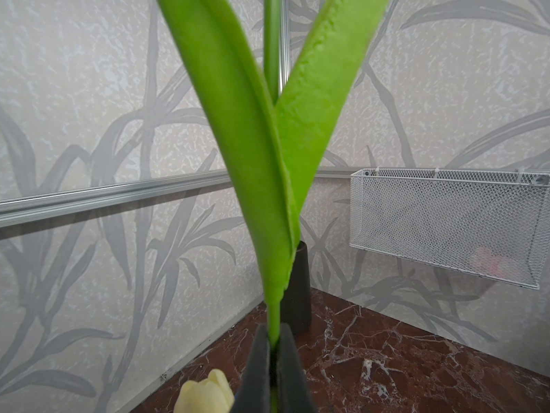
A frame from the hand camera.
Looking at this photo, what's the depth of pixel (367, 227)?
I'd say 60.9 cm.

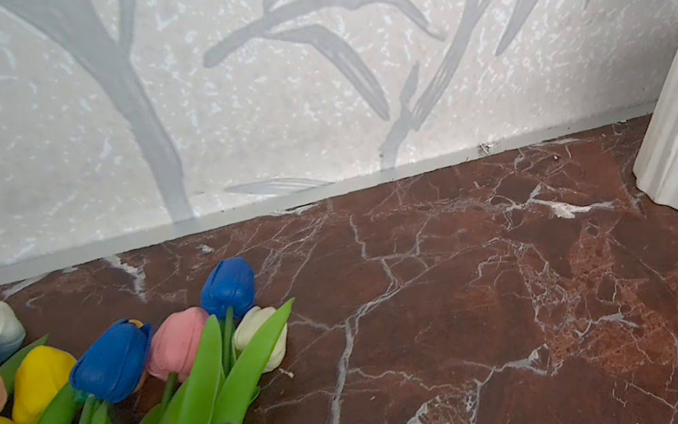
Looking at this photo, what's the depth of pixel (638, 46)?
I'd say 49.6 cm.

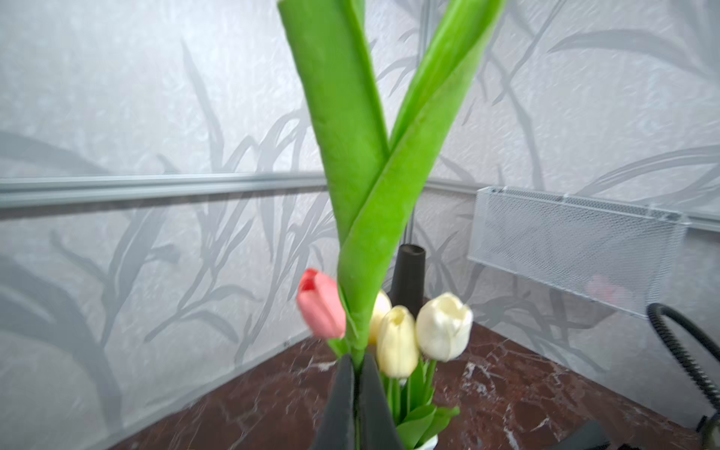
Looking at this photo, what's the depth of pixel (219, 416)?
I'd say 45.4 cm.

